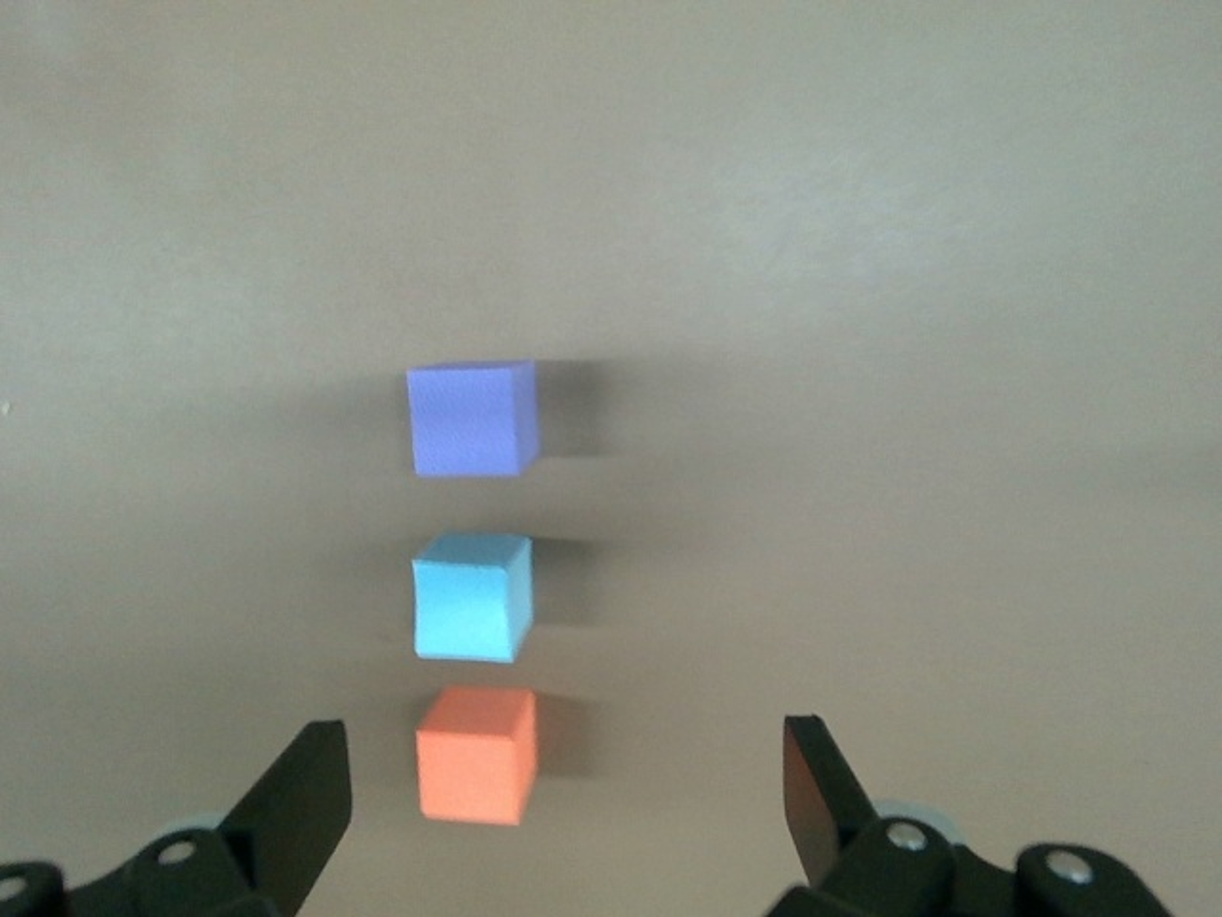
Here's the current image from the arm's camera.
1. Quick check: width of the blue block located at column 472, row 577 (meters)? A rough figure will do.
~0.07 meters
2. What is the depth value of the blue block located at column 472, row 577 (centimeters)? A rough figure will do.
~43 centimeters
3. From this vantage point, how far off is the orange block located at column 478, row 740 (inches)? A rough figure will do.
~18 inches
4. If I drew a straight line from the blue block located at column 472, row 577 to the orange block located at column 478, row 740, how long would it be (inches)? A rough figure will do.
~4 inches
